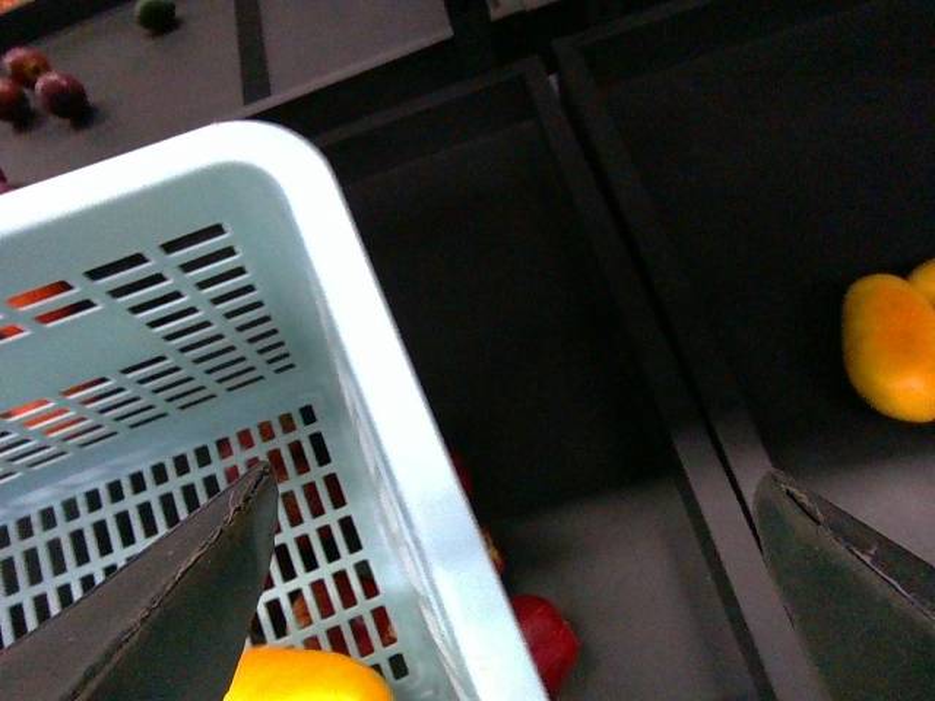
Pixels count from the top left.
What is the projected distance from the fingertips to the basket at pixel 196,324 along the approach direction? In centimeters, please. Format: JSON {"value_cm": 16.4}
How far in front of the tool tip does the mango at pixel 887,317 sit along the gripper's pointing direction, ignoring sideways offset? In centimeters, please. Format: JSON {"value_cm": 29.6}
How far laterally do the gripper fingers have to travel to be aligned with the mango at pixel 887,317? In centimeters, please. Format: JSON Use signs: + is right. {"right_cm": 29.1}
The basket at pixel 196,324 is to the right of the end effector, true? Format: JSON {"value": false}
